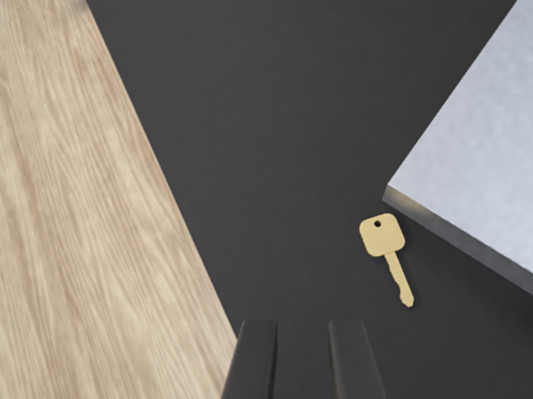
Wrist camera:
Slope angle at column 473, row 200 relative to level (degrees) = 0
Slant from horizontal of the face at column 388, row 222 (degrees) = 0
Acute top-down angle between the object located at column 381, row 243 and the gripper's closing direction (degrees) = 73
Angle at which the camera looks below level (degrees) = 69
